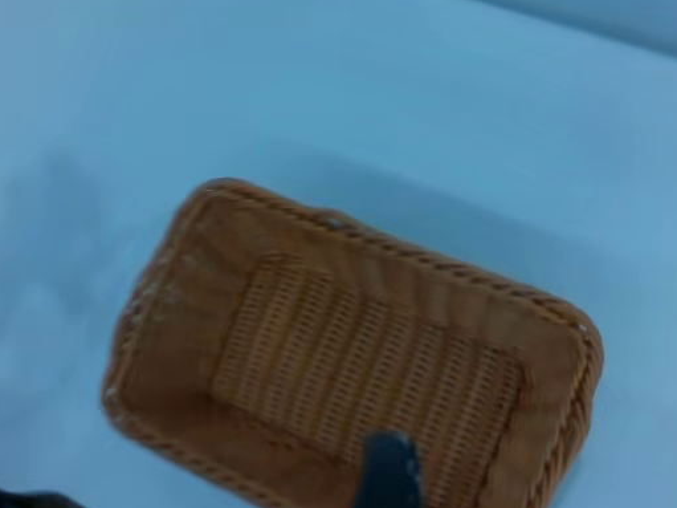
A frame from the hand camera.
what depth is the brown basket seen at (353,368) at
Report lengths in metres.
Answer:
About 0.633 m
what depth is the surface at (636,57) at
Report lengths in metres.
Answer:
About 0.754 m
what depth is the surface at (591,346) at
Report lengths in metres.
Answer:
About 0.504 m
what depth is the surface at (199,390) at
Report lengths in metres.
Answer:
About 0.652 m
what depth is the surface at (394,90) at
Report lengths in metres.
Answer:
About 0.782 m
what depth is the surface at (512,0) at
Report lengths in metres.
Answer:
About 0.796 m
